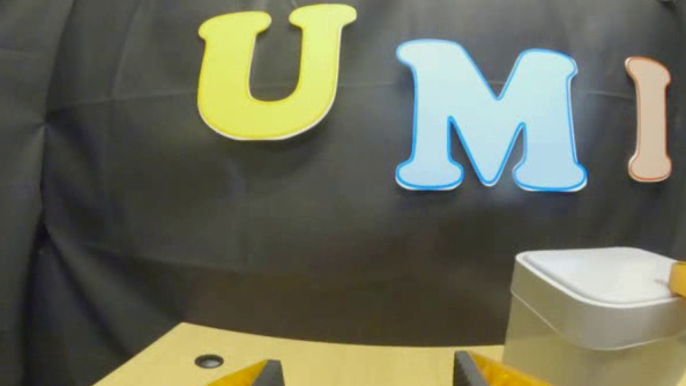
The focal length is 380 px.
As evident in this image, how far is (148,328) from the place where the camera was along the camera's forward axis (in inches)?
31.35

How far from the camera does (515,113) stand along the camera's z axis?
0.69 metres

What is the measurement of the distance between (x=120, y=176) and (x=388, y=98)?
2.138 feet

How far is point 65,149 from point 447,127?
96.5 centimetres

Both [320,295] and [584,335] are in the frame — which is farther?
[320,295]

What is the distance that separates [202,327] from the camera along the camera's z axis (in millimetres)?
790

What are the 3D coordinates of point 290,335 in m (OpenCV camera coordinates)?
(-0.121, 0.362, 0.766)

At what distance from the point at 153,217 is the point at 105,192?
0.16 m

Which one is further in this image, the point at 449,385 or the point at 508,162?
the point at 508,162

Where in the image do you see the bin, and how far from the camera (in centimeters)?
(595,329), 25.1 centimeters

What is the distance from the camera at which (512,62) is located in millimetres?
699

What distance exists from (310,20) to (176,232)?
24.03 inches

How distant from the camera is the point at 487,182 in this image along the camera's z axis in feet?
2.33

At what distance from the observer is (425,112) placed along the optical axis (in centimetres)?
71.1

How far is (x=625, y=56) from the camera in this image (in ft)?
2.21

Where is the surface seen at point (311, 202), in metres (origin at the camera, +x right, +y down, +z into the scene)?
(-0.064, 0.022, 0.743)

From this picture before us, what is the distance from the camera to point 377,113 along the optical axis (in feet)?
2.38

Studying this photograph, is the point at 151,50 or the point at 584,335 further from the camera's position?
the point at 151,50
